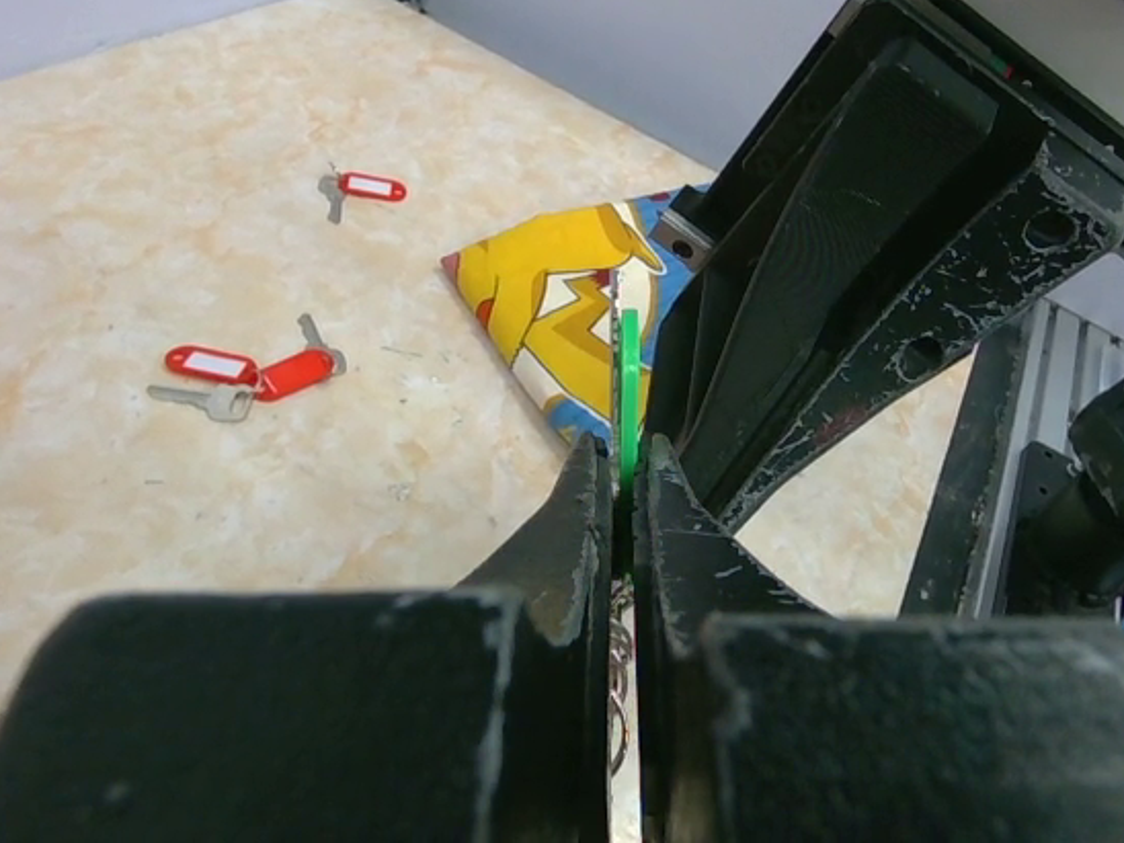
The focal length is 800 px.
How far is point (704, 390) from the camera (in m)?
0.164
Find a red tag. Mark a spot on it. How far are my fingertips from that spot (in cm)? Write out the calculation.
Where the fingertips would meet: at (628, 455), depth ≈ 14.9 cm
Red tag: at (195, 362), depth ≈ 44.1 cm
Ahead = object depth - fingertip depth = 44.1 - 14.9 = 29.2 cm
Right of the fingertips ≈ -23.8 cm
Down from the fingertips ≈ -1.3 cm
Distance = √(ahead² + right² + down²) = √(29.2² + (-23.8)² + (-1.3)²) = 37.7 cm
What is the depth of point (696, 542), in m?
0.095
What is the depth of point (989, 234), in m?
0.141
